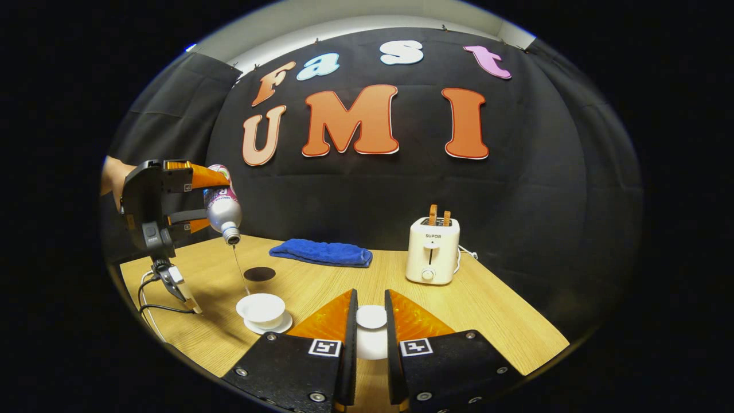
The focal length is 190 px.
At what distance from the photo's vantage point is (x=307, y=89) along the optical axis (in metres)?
0.600

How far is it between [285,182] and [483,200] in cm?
74.8

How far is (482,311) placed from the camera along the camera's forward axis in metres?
0.249

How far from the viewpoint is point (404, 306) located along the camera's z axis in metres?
0.120

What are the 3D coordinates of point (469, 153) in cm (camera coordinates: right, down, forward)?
(31.6, -20.5, 48.5)

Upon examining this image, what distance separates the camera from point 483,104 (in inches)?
16.58

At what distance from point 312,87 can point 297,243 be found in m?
0.751

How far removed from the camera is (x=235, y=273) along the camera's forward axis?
0.404m

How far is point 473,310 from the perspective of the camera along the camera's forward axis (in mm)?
260

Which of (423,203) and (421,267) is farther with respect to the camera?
(423,203)

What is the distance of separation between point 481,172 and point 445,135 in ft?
0.571

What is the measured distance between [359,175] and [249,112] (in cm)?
77.0

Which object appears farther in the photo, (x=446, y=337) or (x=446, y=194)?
(x=446, y=194)

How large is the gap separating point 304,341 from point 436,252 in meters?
0.356

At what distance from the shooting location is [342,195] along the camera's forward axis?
2.125 feet

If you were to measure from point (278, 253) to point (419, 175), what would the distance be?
1.895ft

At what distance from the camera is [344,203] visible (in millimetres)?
652

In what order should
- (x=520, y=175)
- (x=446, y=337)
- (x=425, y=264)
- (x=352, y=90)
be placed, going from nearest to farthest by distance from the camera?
(x=446, y=337) → (x=425, y=264) → (x=520, y=175) → (x=352, y=90)

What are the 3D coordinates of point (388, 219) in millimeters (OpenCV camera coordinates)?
(70, 35, 630)

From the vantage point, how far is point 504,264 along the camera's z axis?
0.514 m

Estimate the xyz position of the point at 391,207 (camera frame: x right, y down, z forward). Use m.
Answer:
(0.080, -0.012, 0.615)

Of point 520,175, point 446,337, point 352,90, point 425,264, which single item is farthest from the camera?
point 352,90
